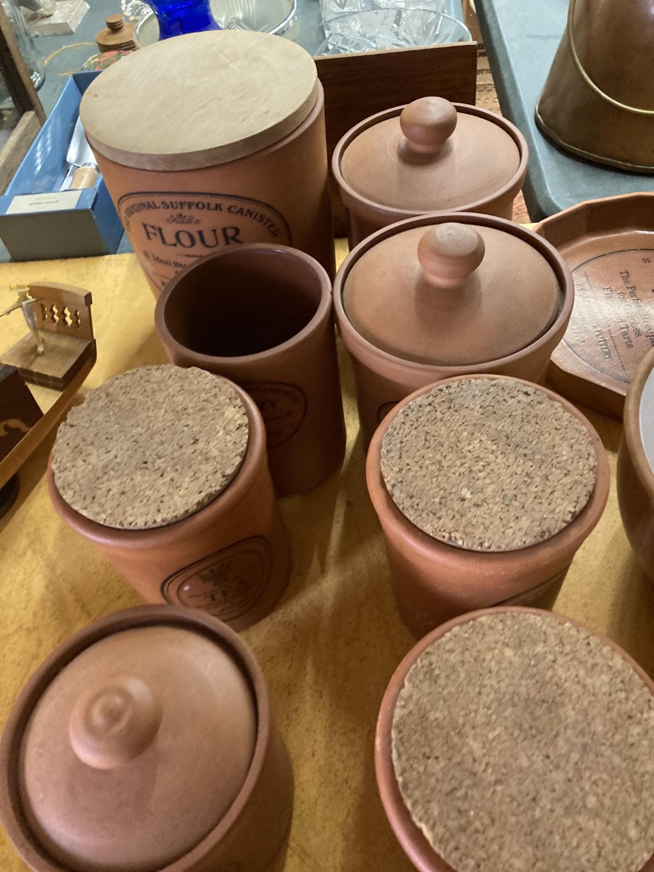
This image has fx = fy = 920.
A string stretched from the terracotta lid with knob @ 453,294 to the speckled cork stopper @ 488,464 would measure 10 cm.
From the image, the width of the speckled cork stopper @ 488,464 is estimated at 10 cm.
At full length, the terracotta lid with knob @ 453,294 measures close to 11 cm.
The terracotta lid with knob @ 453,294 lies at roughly 47 cm from the camera.
